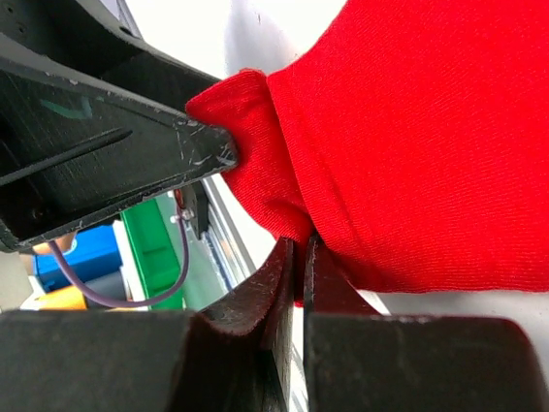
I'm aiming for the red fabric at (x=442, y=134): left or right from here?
right
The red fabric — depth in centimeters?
8.7cm
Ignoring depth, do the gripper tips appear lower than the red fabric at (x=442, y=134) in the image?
yes
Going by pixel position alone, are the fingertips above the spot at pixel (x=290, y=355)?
yes
